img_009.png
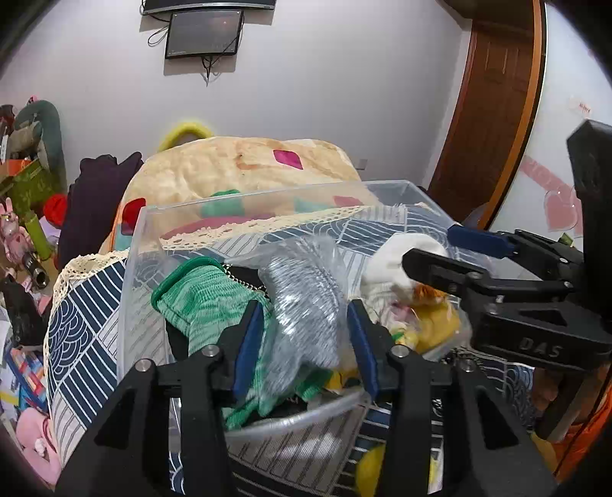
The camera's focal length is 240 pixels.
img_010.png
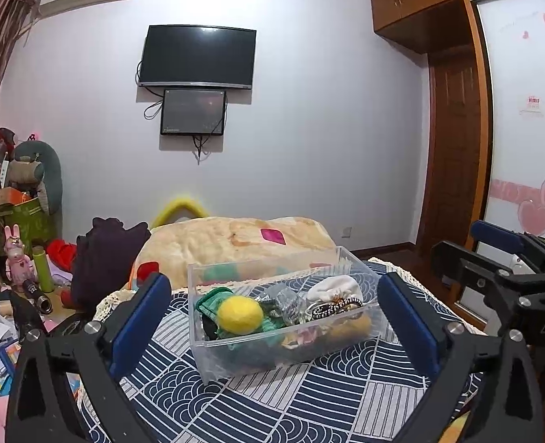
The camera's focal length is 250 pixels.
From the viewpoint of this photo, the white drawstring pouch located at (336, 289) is 31.6 cm away.
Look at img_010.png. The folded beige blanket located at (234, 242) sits 81.3 cm from the camera.
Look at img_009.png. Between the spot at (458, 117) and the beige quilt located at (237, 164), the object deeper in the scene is the spot at (458, 117).
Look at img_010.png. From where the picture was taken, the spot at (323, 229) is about 102.7 cm away.
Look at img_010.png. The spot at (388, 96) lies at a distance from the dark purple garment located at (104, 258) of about 225.7 cm.
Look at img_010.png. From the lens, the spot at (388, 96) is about 179.9 cm away.
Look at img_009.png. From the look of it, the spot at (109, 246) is 38.0 cm from the camera.
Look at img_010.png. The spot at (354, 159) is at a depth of 185.4 cm.
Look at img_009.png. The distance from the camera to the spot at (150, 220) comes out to 14.6 cm.
